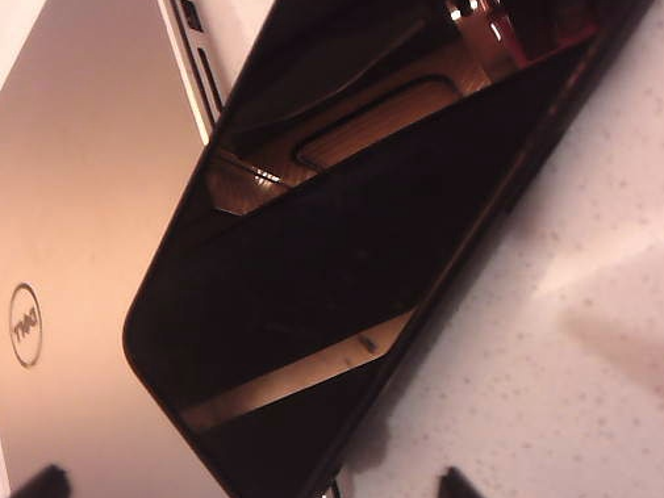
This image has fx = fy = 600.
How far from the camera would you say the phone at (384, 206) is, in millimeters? 138 millimeters
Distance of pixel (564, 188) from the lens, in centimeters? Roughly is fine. 13 centimeters
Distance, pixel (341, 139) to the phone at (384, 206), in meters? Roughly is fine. 0.02 meters
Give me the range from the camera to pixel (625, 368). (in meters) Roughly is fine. 0.12 meters
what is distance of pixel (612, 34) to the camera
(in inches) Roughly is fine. 4 inches
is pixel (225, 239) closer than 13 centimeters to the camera no
